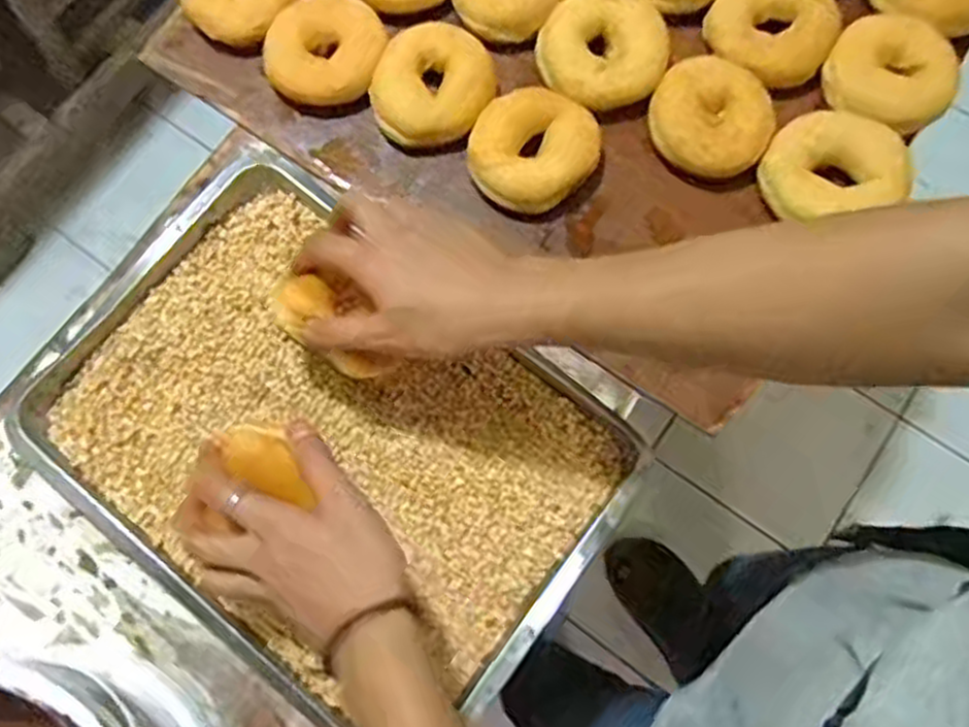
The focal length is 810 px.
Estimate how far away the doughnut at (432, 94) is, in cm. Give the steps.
Opposite edges: (432, 21), (432, 151)
True size ≈ 10.2 cm
Apparent size = 151 − 21 = 130 px
Distance from the camera = focal length × true size / apparent size = 810 × 10.2 / 130 = 63.6 cm
